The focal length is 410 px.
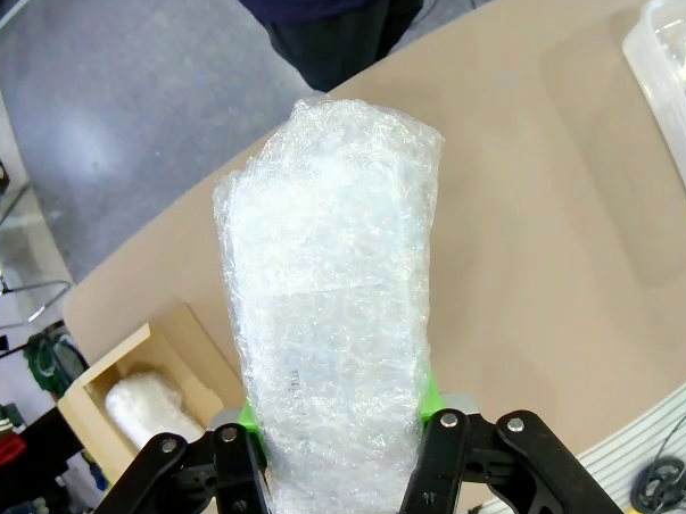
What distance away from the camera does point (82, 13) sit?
4.713ft

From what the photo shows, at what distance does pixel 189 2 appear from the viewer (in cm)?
136.3

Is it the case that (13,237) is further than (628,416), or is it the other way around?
(13,237)

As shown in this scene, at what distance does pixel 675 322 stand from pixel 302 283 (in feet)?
1.90

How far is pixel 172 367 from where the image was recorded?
54.6cm

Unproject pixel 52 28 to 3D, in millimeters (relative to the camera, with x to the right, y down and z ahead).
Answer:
(-1448, -1144, 1470)

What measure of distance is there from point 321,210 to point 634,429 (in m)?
0.82

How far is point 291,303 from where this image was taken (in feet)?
0.35

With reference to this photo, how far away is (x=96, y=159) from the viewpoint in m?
1.51

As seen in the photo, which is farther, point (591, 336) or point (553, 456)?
point (591, 336)

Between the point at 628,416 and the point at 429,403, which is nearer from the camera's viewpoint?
the point at 429,403

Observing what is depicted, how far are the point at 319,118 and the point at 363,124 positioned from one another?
0.01 metres

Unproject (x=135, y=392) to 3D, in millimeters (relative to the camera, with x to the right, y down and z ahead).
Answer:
(-278, 182, 487)

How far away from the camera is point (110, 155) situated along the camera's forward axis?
1.49 m

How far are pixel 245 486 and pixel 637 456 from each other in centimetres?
87.6

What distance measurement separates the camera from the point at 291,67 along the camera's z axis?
53.27 inches

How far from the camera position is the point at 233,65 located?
1.38 metres

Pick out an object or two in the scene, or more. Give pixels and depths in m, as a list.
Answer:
- wrapped clock [332, 320]: 0.107 m
